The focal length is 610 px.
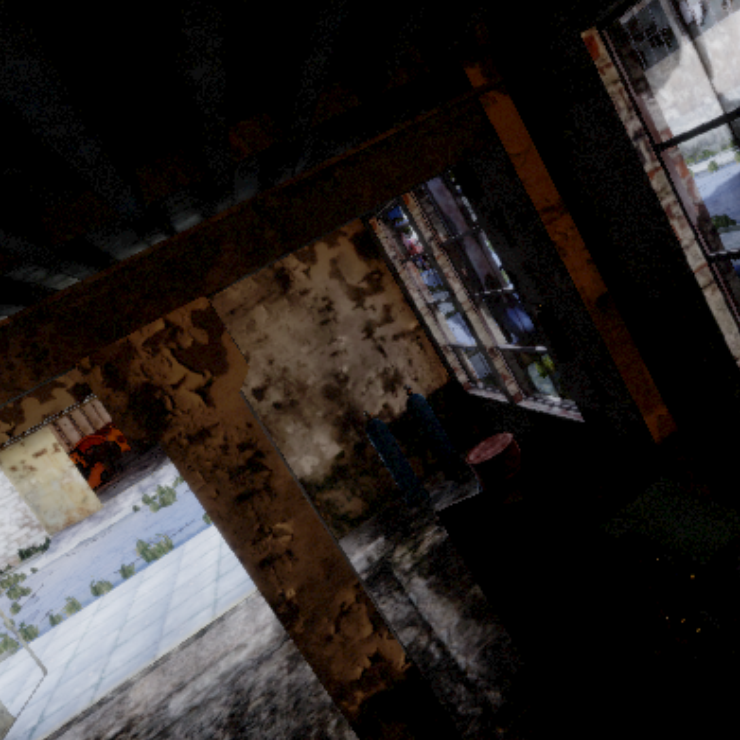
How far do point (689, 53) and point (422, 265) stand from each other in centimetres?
3774

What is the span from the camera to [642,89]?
134 inches

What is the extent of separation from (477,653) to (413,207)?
16.6 ft

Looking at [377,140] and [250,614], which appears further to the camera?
[250,614]

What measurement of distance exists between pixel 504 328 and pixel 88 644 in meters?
10.4

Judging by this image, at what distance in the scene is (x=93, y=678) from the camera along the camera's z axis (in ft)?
36.5

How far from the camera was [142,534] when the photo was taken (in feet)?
63.9

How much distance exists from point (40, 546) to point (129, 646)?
1760 centimetres

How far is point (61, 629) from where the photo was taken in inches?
589

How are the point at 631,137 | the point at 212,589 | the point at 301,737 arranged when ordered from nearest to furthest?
1. the point at 631,137
2. the point at 301,737
3. the point at 212,589

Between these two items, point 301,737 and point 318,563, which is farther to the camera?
point 301,737

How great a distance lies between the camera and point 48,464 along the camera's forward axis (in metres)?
26.1

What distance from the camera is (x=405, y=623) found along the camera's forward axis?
6.89m

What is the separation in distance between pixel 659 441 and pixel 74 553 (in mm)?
22430

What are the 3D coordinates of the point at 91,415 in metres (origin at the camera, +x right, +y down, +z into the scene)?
(-27.10, 4.16, 65.63)

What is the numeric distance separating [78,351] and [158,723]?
6131 mm

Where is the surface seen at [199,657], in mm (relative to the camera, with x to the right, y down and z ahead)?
(-2281, 3966, 9194)

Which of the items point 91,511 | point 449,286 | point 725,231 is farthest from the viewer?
point 91,511

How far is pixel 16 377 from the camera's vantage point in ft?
12.9

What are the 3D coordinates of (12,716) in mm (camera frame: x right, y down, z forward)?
(-5568, 5457, 11023)

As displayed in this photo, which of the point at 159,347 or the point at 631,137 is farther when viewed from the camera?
the point at 159,347

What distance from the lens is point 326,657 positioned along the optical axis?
4.29 metres

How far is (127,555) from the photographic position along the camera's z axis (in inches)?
711
